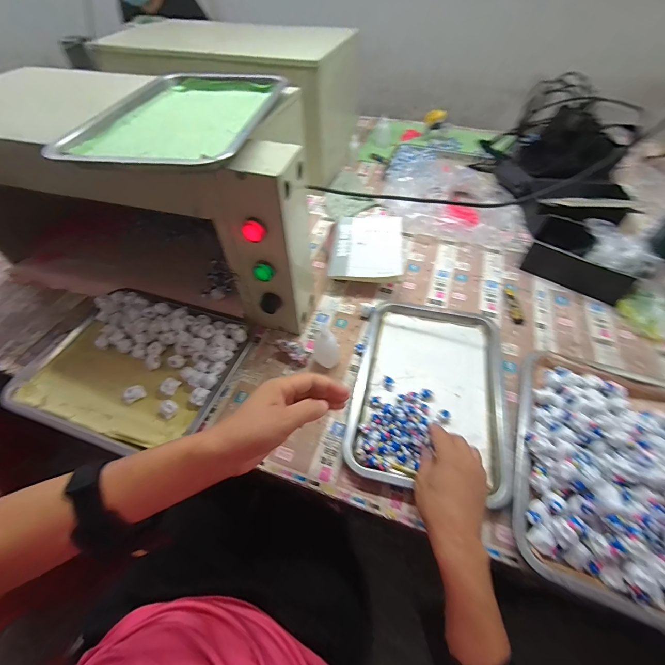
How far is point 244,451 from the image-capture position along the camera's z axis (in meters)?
0.288

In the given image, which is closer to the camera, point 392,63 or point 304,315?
point 304,315

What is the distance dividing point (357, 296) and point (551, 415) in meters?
0.360

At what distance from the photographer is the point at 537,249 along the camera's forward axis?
0.617 meters

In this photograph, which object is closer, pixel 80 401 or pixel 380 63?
pixel 80 401

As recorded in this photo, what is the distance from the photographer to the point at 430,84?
1996 mm

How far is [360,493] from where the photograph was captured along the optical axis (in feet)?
1.353

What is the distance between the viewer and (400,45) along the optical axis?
6.399 feet

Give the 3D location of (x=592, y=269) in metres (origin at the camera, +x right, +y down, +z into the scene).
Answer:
(0.461, -0.111, 0.574)

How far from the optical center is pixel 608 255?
1.876ft

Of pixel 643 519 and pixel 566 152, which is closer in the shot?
pixel 643 519

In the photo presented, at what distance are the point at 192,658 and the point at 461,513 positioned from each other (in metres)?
0.303

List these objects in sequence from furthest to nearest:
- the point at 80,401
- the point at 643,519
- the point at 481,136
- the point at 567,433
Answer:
the point at 481,136
the point at 80,401
the point at 567,433
the point at 643,519

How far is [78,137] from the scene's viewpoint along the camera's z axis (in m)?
0.386

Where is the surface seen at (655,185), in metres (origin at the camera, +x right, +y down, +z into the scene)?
(0.703, -0.320, 0.705)

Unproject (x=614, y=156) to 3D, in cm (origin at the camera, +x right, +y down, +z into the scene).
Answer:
(66.8, -41.7, 76.7)

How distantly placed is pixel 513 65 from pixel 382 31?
0.803 m

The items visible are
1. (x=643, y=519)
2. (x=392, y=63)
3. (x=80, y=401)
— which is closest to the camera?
(x=643, y=519)

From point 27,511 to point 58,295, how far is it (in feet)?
1.826

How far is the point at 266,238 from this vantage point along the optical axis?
0.417m

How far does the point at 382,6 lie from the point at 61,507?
2610 millimetres

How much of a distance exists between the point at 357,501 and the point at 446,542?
0.123 metres

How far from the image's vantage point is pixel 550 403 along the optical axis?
1.541 feet
